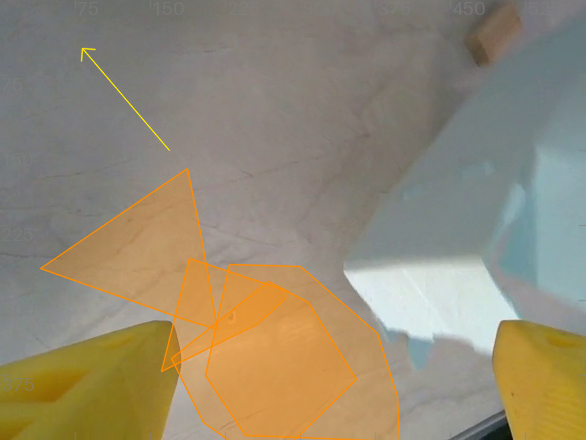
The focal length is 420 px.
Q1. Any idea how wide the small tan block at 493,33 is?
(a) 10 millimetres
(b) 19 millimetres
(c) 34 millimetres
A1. c

